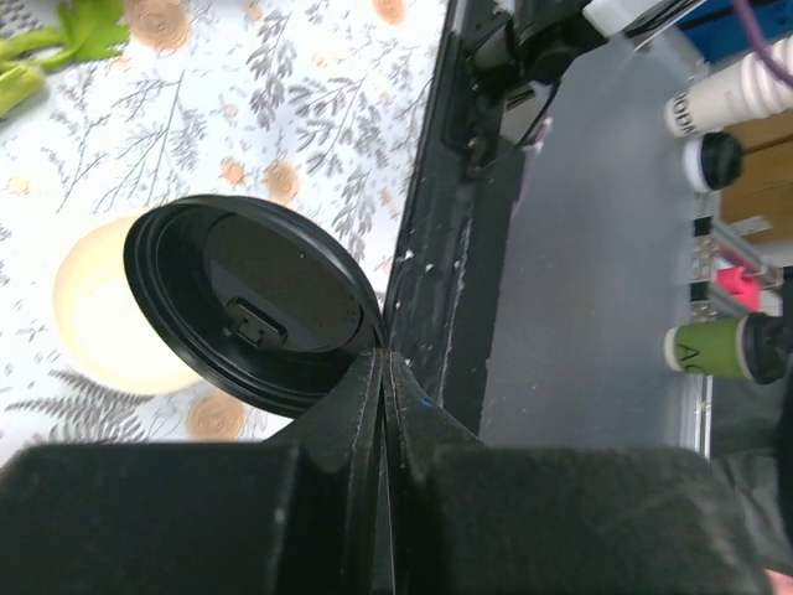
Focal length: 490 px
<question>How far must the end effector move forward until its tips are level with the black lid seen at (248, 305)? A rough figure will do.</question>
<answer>about 3 cm</answer>
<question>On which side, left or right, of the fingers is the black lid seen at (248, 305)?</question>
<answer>left</answer>
